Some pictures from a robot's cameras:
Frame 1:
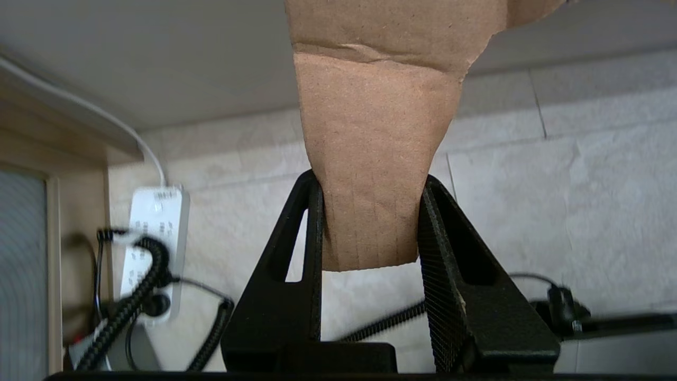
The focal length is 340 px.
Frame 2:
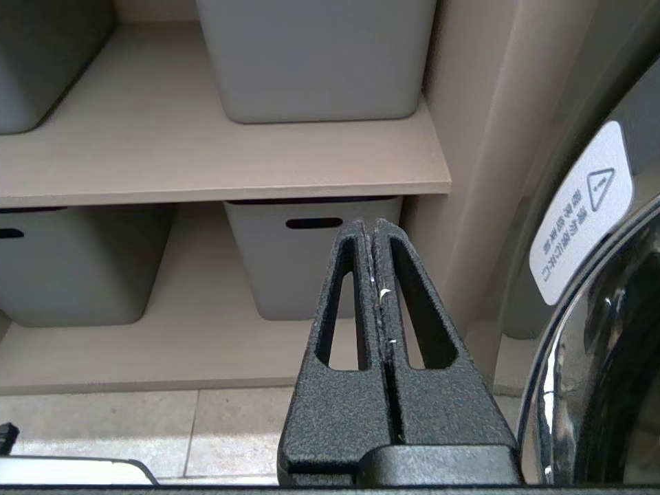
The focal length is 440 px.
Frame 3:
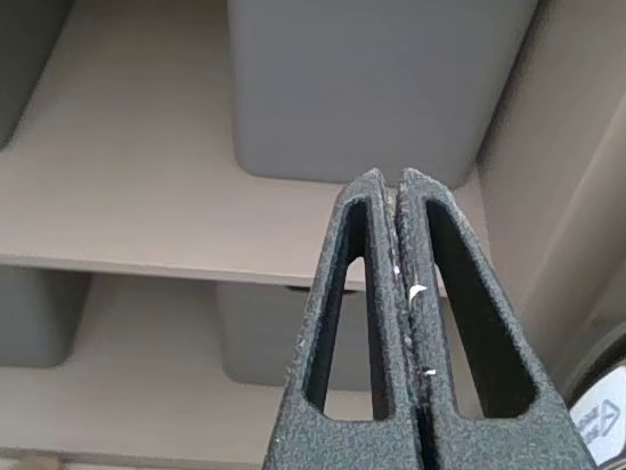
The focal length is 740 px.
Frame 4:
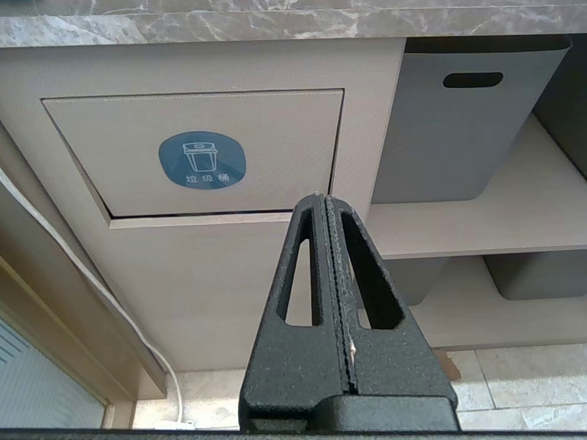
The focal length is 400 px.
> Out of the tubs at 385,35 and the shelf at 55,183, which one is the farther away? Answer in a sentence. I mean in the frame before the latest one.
It would be the shelf.
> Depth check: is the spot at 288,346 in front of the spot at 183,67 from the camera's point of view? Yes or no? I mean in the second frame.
No.
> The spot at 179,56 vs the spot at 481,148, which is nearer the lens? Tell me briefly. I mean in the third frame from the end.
The spot at 481,148.
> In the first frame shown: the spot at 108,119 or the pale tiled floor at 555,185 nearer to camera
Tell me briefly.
the spot at 108,119
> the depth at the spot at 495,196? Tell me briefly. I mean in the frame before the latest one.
Somewhere near 68.1 centimetres.
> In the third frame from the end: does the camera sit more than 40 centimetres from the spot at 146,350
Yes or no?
Yes.
